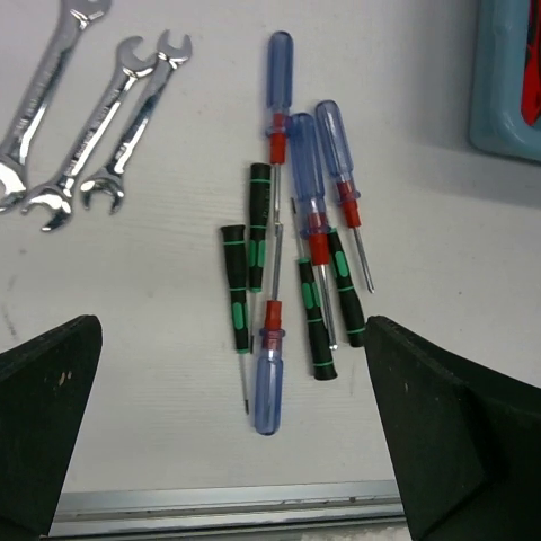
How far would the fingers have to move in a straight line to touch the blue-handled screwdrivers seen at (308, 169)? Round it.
approx. 9 in

